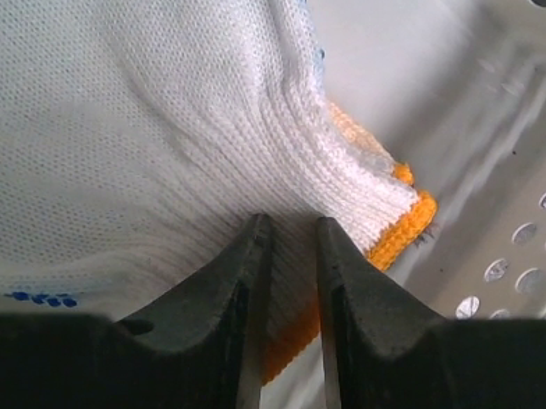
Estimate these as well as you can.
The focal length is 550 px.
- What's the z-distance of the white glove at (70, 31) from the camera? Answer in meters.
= 0.131
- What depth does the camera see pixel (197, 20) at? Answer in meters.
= 0.130
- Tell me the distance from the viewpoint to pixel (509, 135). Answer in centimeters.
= 18.6
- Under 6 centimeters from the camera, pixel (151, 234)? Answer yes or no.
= no
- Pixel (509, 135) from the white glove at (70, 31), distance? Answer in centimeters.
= 14.4
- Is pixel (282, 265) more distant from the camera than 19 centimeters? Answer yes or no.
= no
